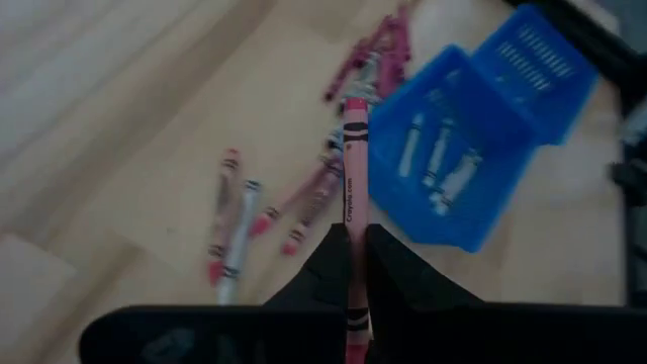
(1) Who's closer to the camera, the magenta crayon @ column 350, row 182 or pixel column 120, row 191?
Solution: the magenta crayon @ column 350, row 182
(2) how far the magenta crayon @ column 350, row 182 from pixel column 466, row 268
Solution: roughly 21.5 centimetres
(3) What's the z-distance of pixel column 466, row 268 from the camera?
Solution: roughly 27.4 centimetres
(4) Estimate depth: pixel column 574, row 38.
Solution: roughly 46.8 centimetres
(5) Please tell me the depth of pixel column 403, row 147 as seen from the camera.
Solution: roughly 29.4 centimetres
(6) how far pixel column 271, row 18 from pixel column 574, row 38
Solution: roughly 44.7 centimetres
